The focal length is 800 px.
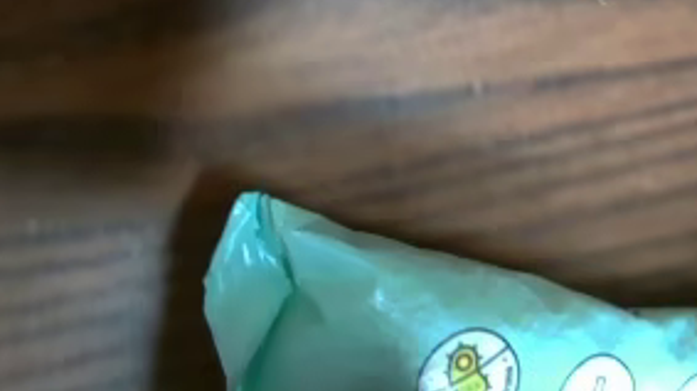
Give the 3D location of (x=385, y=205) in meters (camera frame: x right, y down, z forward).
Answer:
(0.005, 0.001, 0.110)

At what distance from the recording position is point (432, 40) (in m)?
0.100

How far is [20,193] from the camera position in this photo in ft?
0.319

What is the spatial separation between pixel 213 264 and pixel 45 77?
3.0 cm

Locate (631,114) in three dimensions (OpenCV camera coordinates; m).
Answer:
(0.040, -0.012, 0.112)

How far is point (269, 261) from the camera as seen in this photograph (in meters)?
0.099

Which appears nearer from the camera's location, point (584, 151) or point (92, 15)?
point (92, 15)

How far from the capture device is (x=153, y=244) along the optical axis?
0.343 feet

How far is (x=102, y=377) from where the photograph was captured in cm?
11.2

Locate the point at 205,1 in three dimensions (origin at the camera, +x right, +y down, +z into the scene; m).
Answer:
(-0.016, -0.022, 0.092)

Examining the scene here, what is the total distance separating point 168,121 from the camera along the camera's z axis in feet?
0.319

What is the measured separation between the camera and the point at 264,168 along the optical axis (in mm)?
103

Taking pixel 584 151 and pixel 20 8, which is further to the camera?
pixel 584 151

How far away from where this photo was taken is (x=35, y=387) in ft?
0.363

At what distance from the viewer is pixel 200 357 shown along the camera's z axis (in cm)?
11.5

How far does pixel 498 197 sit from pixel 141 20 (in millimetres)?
54

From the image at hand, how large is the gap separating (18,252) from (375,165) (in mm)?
46

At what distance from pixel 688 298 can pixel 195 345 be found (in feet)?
0.264

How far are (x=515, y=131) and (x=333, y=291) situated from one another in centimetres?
3.4
